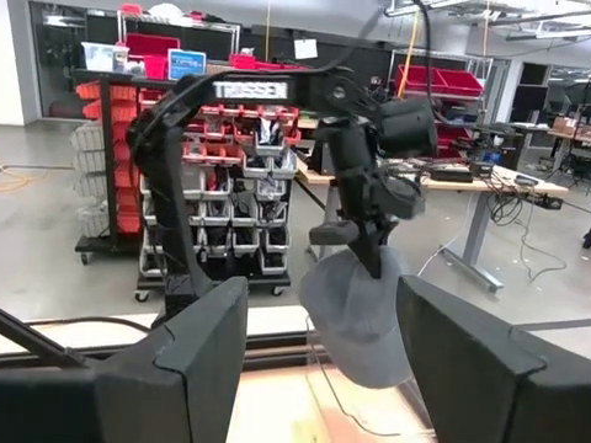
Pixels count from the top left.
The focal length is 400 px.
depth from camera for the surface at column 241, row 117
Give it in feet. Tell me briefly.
It's roughly 7.1 feet from the lens.
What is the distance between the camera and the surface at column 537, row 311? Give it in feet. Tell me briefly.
Maybe 8.7 feet.
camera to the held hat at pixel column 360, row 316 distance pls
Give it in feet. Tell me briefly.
The depth is 1.8 feet.
